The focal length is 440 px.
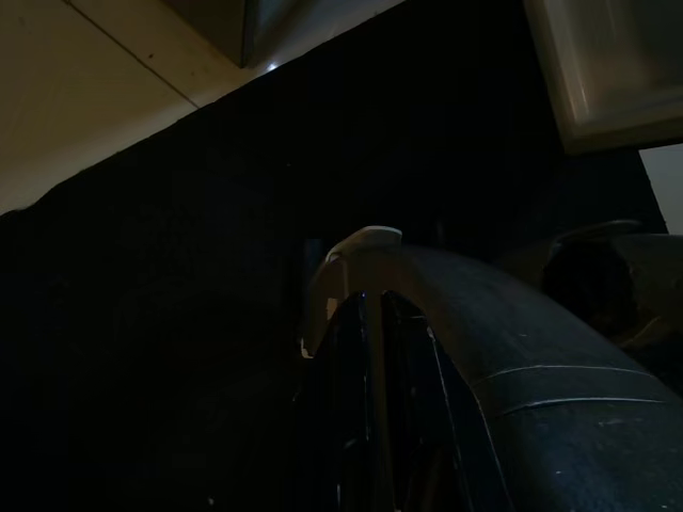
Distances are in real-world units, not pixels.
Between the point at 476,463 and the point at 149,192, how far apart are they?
0.55 m

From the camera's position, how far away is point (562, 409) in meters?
0.11

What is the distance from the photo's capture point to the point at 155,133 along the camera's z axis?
20.71 inches

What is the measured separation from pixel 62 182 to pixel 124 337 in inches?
7.73

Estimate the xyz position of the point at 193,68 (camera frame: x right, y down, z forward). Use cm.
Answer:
(-18.5, -22.6, 52.9)

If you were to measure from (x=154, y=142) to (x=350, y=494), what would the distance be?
21.52 inches

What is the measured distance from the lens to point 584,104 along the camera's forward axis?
2.247 feet

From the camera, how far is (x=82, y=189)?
0.51 meters

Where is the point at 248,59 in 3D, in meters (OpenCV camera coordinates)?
(-0.121, -0.244, 0.544)

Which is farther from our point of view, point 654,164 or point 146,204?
point 654,164

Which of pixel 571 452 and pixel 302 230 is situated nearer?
pixel 571 452

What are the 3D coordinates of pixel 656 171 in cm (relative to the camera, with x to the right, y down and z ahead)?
(55.3, -14.8, 77.0)

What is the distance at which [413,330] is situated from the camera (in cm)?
8.7

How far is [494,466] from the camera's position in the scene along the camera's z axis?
0.06m

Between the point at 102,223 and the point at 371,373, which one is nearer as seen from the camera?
the point at 371,373

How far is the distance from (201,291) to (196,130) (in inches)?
7.92

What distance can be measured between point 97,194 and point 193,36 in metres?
0.22

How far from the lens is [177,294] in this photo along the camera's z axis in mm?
547

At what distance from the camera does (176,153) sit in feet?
1.75

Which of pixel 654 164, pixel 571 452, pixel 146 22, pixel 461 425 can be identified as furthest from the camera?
pixel 654 164

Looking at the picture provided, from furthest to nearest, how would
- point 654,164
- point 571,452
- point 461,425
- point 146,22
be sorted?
point 654,164 > point 146,22 > point 571,452 > point 461,425

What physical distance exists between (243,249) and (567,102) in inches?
21.21

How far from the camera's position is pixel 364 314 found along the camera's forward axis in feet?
0.31
